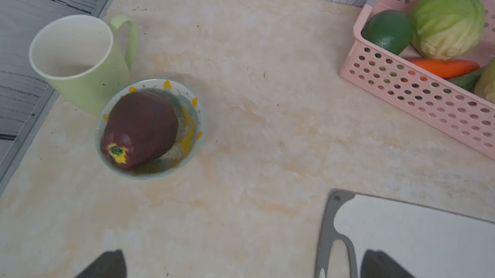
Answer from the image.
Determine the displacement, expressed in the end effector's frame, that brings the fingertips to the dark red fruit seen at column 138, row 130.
The gripper should go 93 millimeters left, 48 millimeters down and 157 millimeters forward.
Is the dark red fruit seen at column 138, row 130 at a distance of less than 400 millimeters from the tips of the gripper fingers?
Yes
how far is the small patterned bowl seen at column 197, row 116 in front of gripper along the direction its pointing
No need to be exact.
The small patterned bowl seen at column 197, row 116: 198 millimeters.
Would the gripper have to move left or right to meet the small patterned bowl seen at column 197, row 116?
Left, I think.
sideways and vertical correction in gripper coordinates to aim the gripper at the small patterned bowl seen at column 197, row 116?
It's 39 millimeters left and 56 millimeters down.
